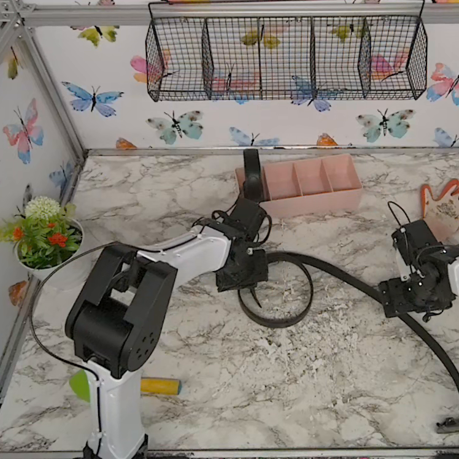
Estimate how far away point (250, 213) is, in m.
0.82
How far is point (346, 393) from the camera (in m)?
0.84
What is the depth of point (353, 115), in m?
1.21
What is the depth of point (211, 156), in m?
1.25
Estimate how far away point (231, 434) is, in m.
0.80
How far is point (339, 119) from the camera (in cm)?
122.5
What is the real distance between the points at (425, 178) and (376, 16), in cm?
43.9
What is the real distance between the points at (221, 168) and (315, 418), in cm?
63.2
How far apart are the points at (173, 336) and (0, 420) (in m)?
0.33
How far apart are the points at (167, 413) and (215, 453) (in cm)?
10.9
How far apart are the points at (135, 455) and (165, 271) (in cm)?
31.2
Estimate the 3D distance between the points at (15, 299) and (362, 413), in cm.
75.7
